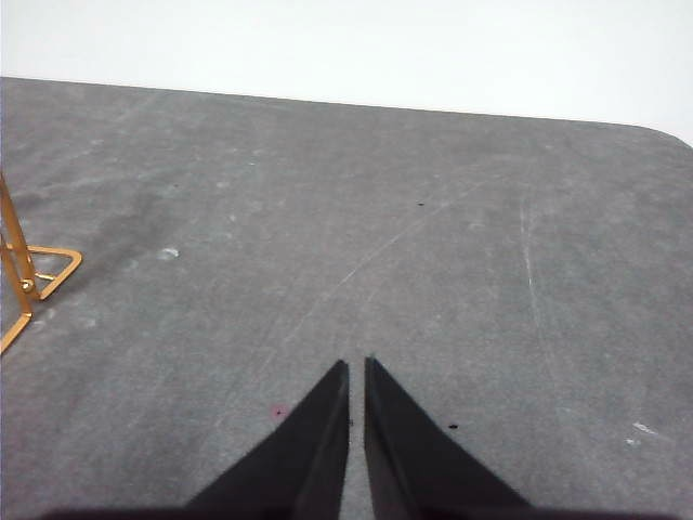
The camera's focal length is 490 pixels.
### Camera distance of the spot at pixel (x=222, y=189)? Use centimetres. Answer in JSON.
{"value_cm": 44.8}

### Camera distance of the spot at pixel (x=431, y=35)? Use centimetres. Answer in JSON.
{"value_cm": 63.5}

### Camera distance of the spot at pixel (x=103, y=359)? Use centimetres. Answer in JSON.
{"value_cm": 27.1}

### Camera distance of the spot at pixel (x=610, y=211)? Use centimetres. Answer in JSON.
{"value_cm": 46.6}

### Camera distance of the spot at pixel (x=340, y=400)? Use centimetres. Answer in JSON.
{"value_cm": 9.9}

